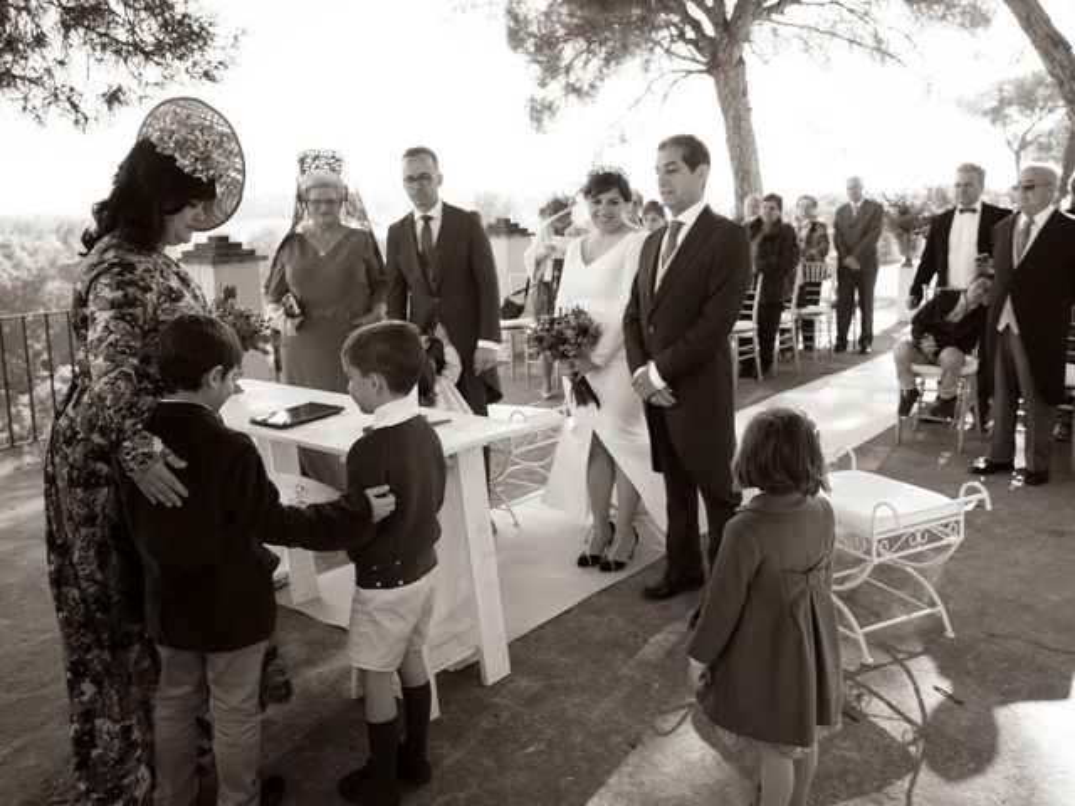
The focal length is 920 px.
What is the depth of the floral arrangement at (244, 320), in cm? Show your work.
Opposite edges: (220, 293), (267, 351)
Real span ~ 31.3 cm
Span in the image = sqrt((267 - 220)**2 + (351 - 293)**2) = 75 px
Distance from the camera = focal length * real span / span in the image = 920 * 31.3 / 75 = 383.9 cm
